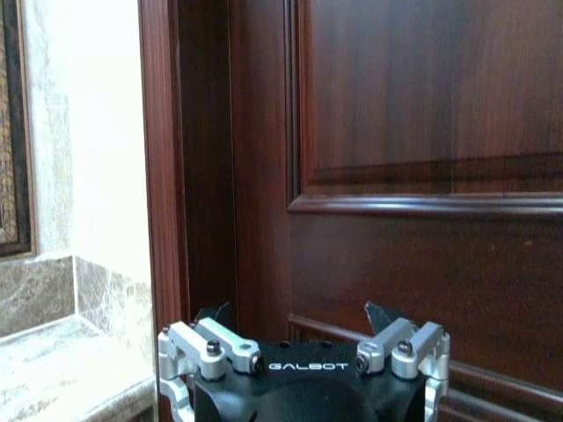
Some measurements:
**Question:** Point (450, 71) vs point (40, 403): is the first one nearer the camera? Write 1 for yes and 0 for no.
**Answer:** 1

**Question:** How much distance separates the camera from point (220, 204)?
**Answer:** about 18.9 inches

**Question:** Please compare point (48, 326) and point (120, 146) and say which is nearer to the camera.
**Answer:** point (120, 146)

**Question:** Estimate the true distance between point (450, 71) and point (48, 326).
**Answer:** about 32.9 inches

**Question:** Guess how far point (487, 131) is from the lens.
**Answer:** about 11.3 inches

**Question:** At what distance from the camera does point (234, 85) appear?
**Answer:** about 19.2 inches

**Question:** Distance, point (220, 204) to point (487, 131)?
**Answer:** about 14.5 inches

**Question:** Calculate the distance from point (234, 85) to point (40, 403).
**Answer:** about 18.4 inches

